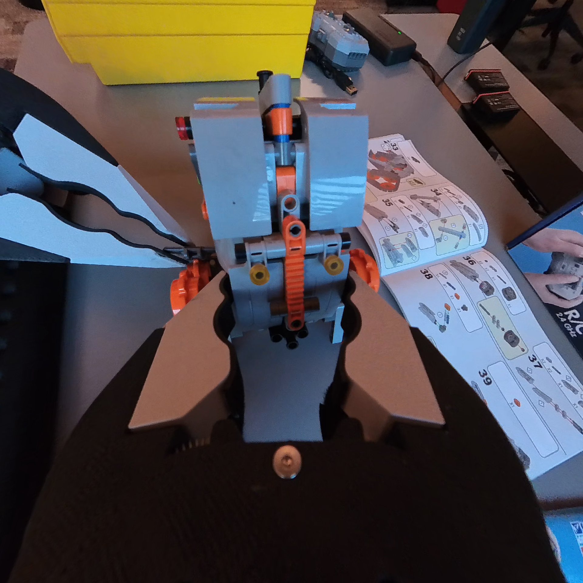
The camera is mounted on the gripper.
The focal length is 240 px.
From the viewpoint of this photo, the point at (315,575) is 37 mm away.
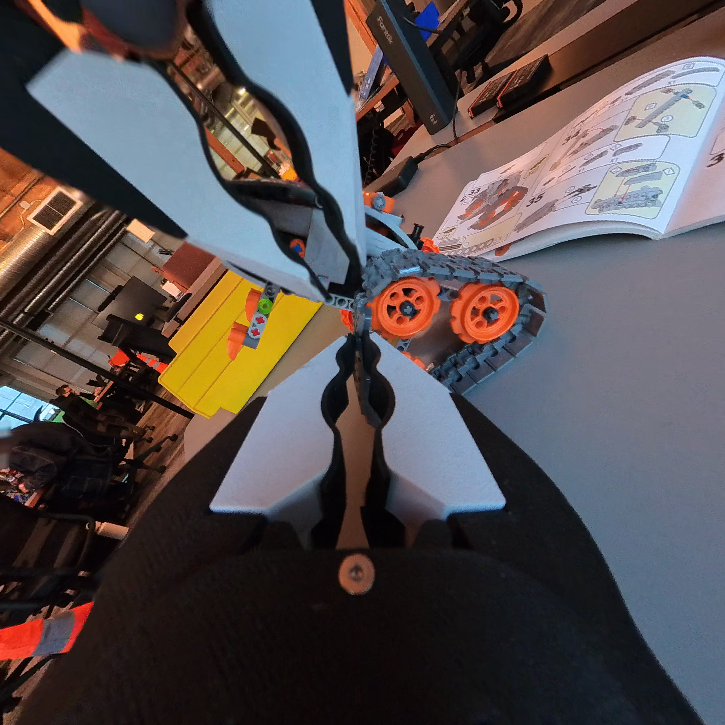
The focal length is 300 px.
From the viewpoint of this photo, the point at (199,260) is 2482 mm away.
